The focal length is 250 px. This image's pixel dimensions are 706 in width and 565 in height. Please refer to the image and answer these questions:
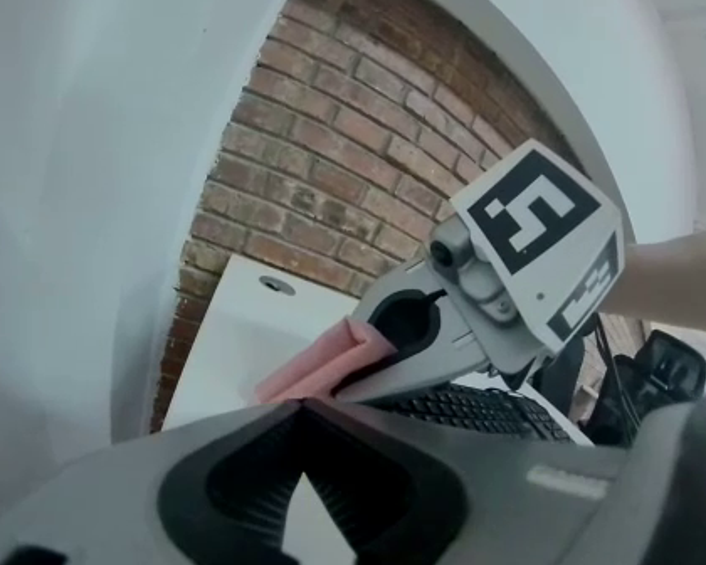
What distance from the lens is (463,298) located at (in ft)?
0.524

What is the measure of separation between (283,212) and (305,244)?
7.9cm

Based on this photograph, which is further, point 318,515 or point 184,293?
point 184,293

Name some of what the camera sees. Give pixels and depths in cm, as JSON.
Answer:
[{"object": "cloth", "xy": [315, 364], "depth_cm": 15.9}]

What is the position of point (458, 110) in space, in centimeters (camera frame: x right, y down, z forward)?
(25.9, -39.2, 52.3)

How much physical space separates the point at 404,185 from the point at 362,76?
0.241 m

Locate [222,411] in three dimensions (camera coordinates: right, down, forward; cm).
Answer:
(-8.5, 8.9, 14.6)

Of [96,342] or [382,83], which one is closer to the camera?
[96,342]

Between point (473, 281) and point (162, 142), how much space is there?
1.123ft

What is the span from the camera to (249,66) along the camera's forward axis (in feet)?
1.138

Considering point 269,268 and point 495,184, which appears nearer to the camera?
point 495,184

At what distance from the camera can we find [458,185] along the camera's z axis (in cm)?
58.6

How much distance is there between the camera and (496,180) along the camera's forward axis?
0.142 m

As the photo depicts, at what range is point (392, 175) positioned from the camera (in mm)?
521

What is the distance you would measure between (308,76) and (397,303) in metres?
0.466

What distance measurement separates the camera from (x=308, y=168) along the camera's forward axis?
45.7cm

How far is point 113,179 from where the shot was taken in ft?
0.578

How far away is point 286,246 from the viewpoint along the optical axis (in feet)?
1.617
